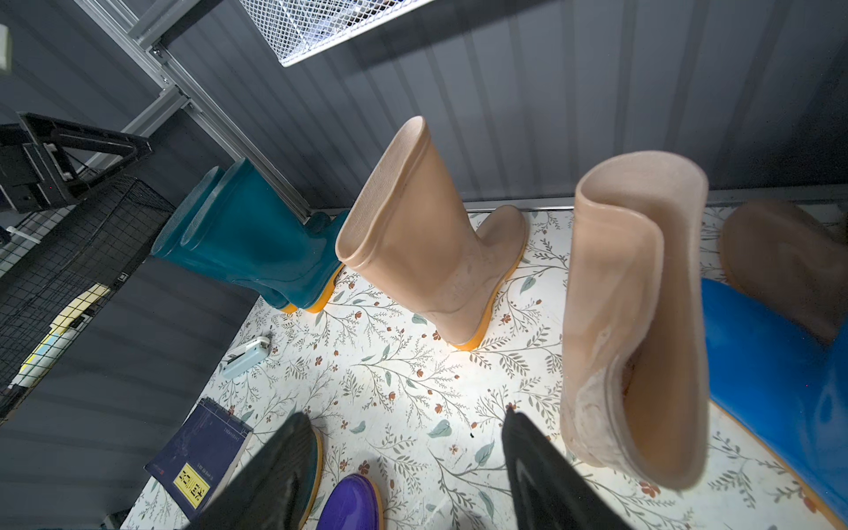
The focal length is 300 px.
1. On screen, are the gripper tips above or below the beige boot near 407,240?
In the image, the gripper tips are below the beige boot near 407,240.
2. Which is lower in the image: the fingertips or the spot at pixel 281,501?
The spot at pixel 281,501 is lower in the image.
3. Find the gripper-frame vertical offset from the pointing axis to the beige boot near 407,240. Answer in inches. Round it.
1 inch down.
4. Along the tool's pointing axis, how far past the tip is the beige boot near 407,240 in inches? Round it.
Roughly 8 inches.
